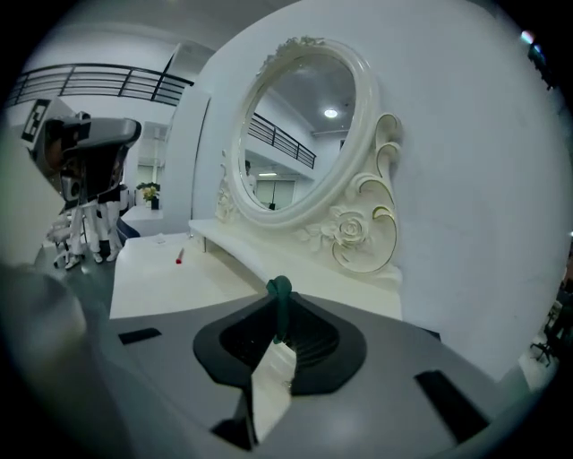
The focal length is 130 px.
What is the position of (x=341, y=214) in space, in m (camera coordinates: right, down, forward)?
(0.107, -0.022, 0.255)

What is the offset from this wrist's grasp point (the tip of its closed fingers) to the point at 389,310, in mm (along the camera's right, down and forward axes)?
(174, 85, 61)

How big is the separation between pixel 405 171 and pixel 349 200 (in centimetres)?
12.5

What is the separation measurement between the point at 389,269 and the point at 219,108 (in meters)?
1.220

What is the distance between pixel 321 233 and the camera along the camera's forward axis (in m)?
0.295

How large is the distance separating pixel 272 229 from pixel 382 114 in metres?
0.376

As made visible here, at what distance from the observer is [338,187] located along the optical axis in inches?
10.02

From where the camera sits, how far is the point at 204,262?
399 millimetres

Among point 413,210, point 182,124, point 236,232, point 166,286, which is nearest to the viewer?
point 413,210

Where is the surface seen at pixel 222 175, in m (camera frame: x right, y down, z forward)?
(-0.333, -0.260, 0.635)

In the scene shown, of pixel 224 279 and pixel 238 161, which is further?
pixel 238 161

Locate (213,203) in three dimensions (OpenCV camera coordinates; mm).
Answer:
(-426, -126, 724)

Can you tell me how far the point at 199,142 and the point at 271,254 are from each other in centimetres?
124.7

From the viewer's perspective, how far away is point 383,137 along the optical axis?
19.9 cm

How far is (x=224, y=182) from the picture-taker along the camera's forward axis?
0.546 metres

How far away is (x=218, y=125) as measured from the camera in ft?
2.280

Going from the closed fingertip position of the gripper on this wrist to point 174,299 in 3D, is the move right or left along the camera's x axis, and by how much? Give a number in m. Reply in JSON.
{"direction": "left", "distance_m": 0.236}

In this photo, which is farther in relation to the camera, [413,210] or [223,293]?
[223,293]

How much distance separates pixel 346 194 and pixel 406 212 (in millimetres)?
123

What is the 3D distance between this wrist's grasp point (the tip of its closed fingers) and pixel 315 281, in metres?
0.158

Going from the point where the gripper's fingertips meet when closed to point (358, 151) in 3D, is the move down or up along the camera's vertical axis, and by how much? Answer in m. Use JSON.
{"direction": "up", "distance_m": 0.194}

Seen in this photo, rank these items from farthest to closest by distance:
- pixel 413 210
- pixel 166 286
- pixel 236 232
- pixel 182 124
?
pixel 182 124
pixel 236 232
pixel 166 286
pixel 413 210

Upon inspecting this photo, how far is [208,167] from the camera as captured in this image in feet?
2.573

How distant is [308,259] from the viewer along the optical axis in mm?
323

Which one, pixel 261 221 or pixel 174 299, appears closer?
pixel 174 299

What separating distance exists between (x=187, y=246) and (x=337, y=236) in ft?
1.825

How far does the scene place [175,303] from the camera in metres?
0.211
